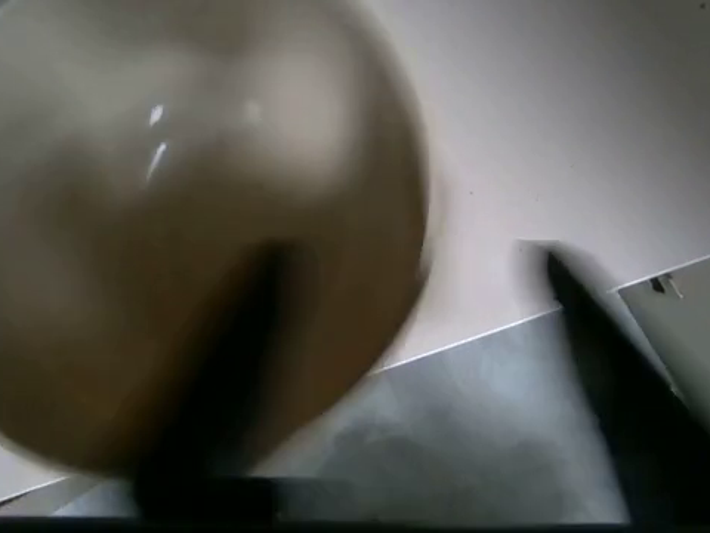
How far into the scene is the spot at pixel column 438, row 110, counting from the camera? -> 20.3 centimetres.
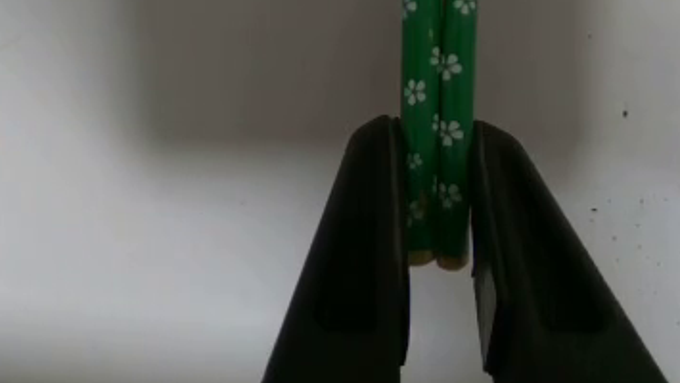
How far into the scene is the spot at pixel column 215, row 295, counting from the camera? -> 16.2 centimetres.
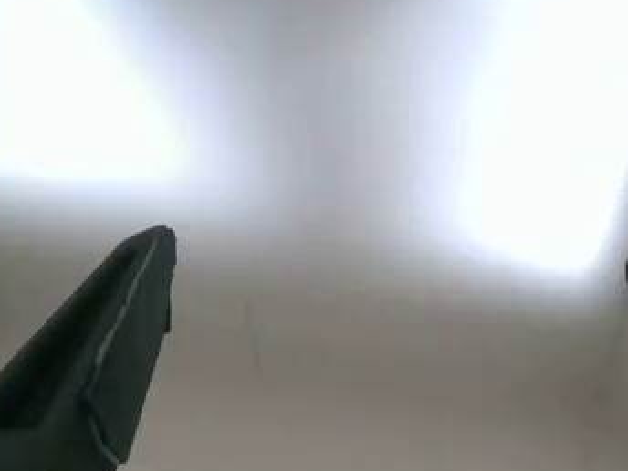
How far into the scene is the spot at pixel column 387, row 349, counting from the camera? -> 30.9 centimetres.
